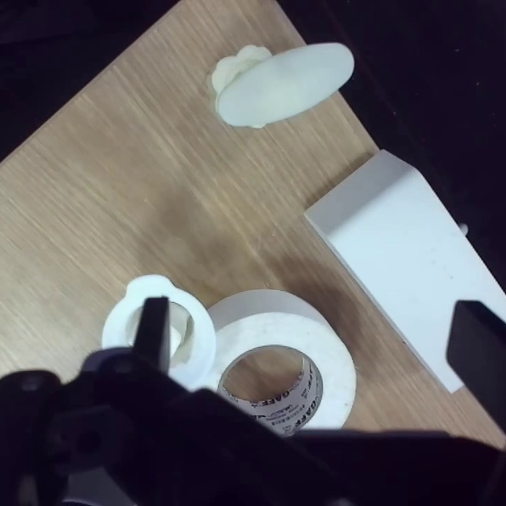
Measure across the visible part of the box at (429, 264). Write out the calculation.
True size ≈ 7.6 cm
Opposite edges: (377, 306), (465, 236)
Size in the image = sqrt((465 - 377)^2 + (306 - 236)^2) = 112 px
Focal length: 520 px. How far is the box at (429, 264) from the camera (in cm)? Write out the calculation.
Distance = focal length * true size / size in the image = 520 * 7.6 / 112 = 35.3 cm
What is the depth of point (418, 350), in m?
0.38
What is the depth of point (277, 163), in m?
0.39
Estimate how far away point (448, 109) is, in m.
1.20
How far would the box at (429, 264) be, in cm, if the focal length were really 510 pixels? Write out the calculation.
Distance = focal length * true size / size in the image = 510 * 7.6 / 112 = 34.6 cm
